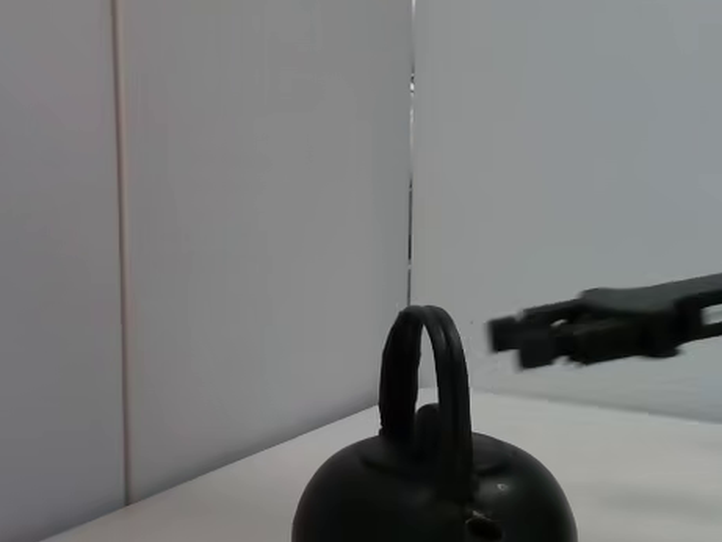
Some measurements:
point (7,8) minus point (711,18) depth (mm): -294
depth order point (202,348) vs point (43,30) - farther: point (202,348)
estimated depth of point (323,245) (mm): 839
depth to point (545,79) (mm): 912
